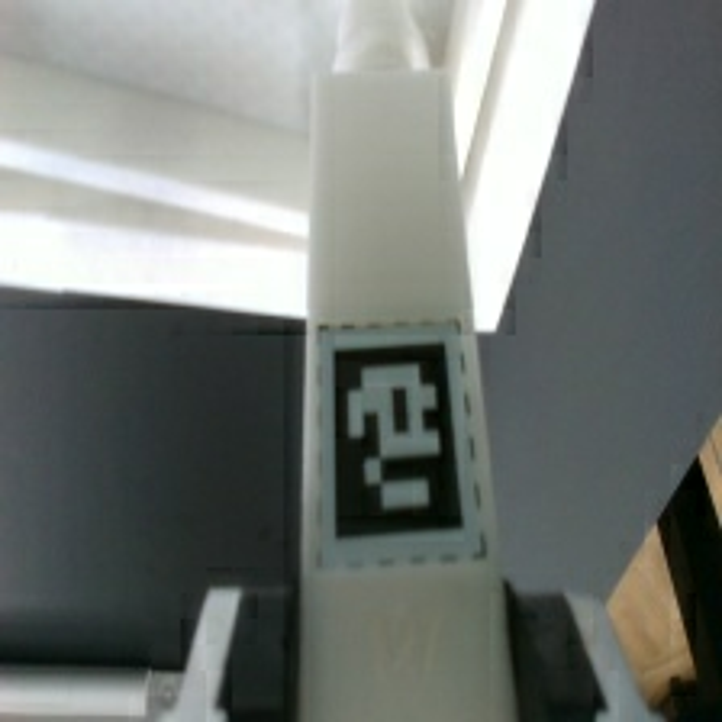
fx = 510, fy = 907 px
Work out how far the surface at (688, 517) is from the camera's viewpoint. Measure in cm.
83.9 centimeters
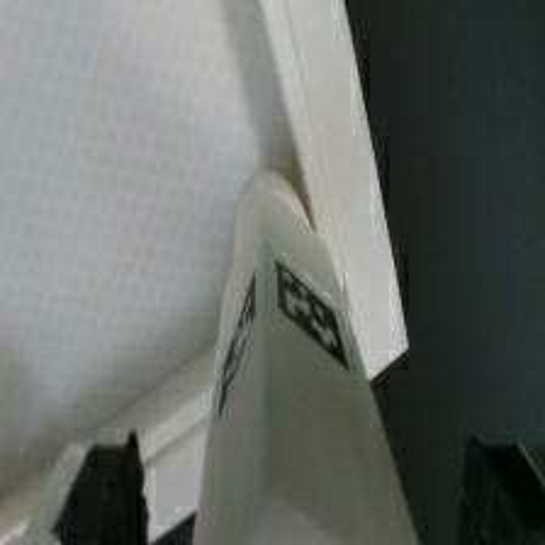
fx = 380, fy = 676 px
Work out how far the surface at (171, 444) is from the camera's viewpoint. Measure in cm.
16.7 centimeters
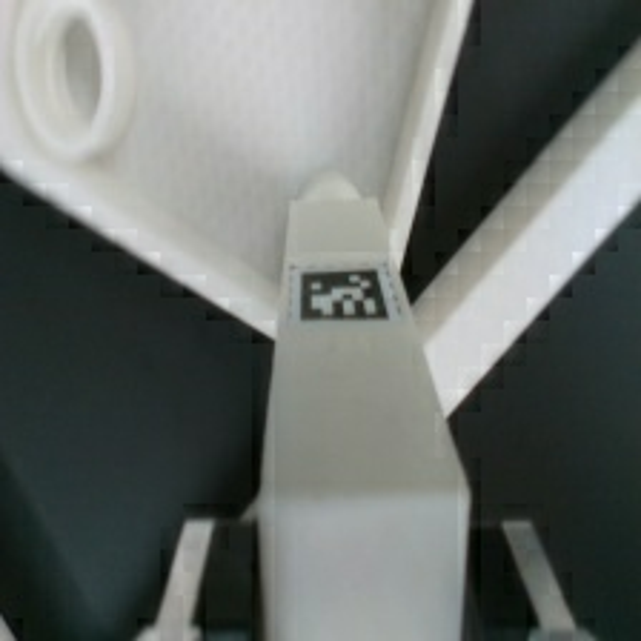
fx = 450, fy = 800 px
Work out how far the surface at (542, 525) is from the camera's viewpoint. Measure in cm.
23.1 centimeters
